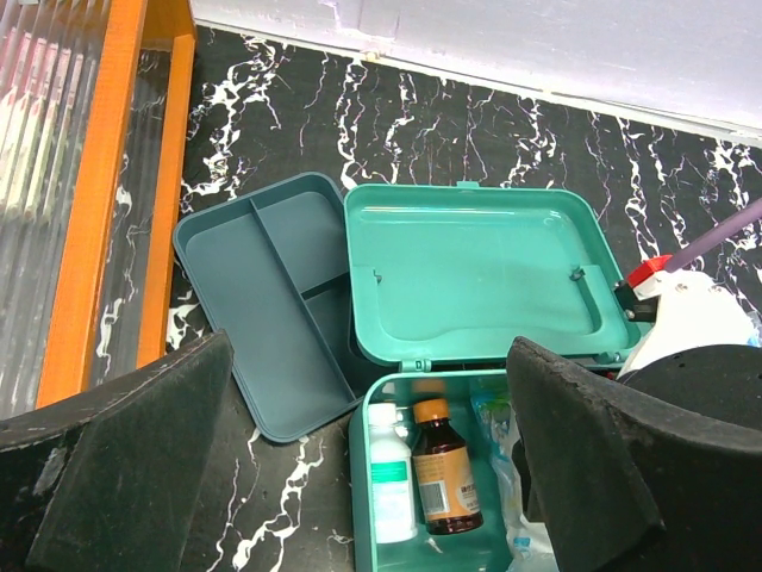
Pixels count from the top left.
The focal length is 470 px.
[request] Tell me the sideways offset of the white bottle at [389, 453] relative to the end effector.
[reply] Right by 1.5 cm.
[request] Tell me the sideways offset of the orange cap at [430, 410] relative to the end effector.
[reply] Right by 4.8 cm.
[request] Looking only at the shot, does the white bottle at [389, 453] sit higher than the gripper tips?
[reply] No.
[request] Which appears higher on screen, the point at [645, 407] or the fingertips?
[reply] The fingertips.
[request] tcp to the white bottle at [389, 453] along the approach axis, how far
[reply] 5.0 cm.
